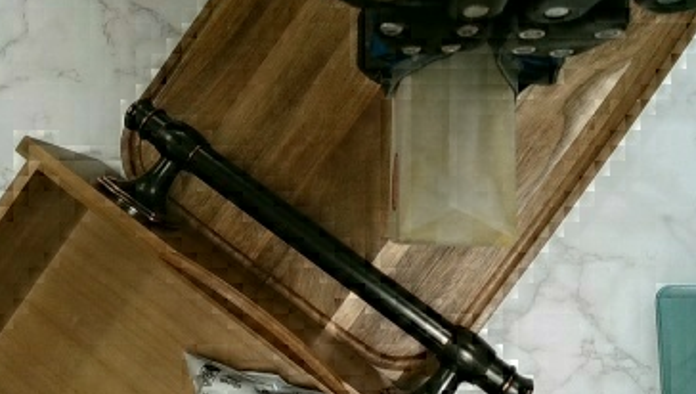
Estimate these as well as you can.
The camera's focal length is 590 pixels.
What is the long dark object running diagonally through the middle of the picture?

It is a black bar handle.

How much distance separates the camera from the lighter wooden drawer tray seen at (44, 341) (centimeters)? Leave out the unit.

45.5

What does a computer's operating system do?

It manages the computer's hardware and lets other programs run on it.

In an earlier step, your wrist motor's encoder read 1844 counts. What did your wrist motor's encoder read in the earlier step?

1844 counts

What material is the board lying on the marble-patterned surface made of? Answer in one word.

Wood

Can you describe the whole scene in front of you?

A wooden board lies at an angle on a white surface with grey marble veining. A light wooden drawer-like box with a black bar handle is at the lower left, with part of a crinkly packet showing at the bottom. Dark gripper hardware with a pale, translucent part below it comes in from the top, and a teal object shows at the right edge.

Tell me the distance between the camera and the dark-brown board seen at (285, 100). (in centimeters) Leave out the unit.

45.8

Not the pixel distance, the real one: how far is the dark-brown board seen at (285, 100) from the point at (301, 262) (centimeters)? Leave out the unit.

12.6

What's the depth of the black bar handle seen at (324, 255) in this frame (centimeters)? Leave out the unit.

38.0

